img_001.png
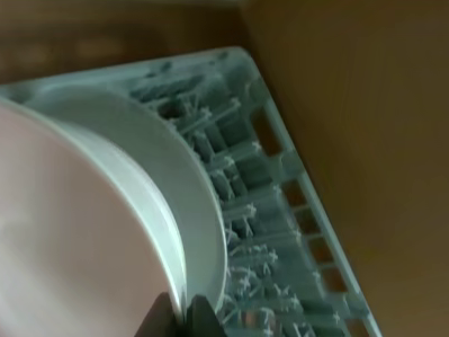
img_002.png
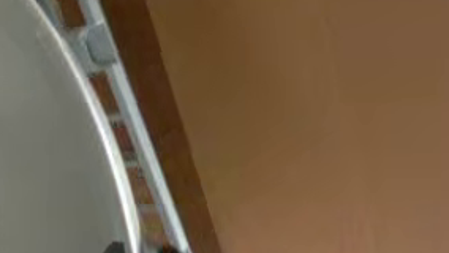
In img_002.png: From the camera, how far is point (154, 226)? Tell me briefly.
It's 0.418 m away.

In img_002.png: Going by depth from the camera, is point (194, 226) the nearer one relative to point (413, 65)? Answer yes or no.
no

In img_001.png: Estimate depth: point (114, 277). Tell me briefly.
That's 0.129 m.

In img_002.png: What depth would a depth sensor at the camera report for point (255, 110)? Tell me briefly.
Roughly 0.570 m from the viewpoint.

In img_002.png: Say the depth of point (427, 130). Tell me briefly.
The camera is 0.501 m from point (427, 130).

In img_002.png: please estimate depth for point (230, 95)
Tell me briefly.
Roughly 0.578 m.

